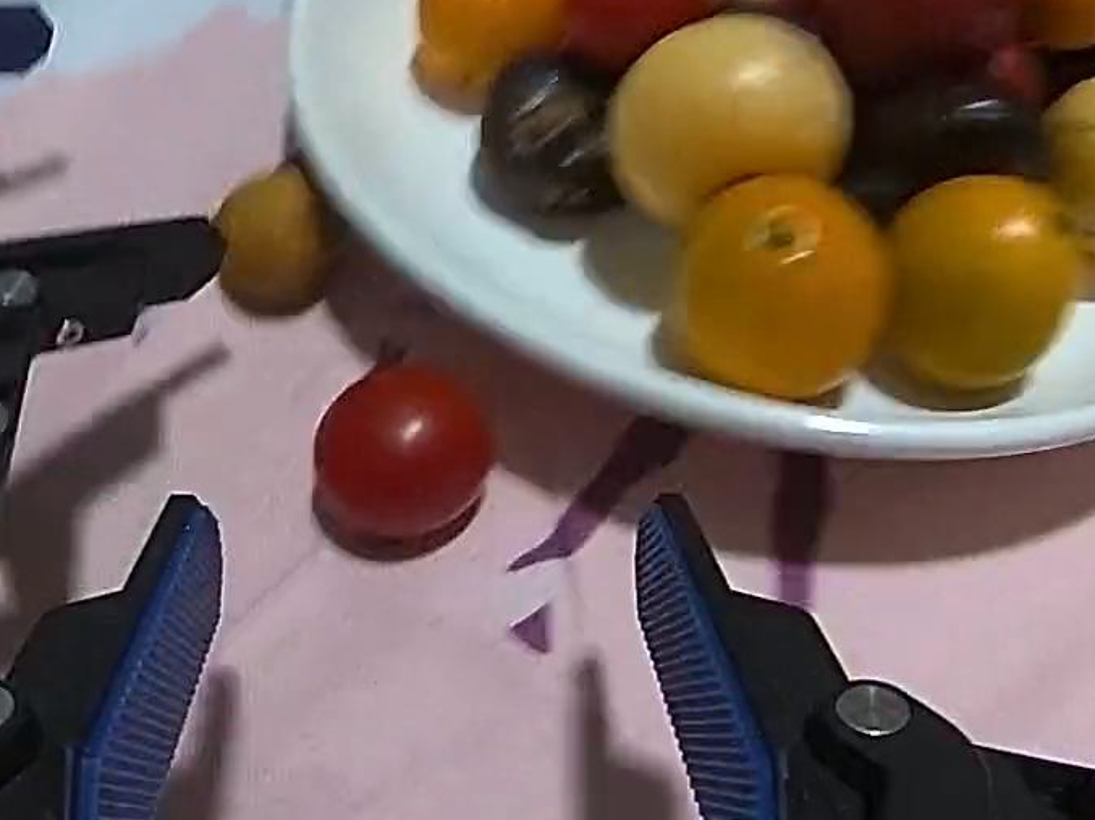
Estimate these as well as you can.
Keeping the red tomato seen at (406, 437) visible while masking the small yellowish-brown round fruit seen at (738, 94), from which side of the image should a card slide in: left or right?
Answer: right
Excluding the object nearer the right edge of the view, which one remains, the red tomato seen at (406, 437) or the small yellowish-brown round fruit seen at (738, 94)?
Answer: the red tomato
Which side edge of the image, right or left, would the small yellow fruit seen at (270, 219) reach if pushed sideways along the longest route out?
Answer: right
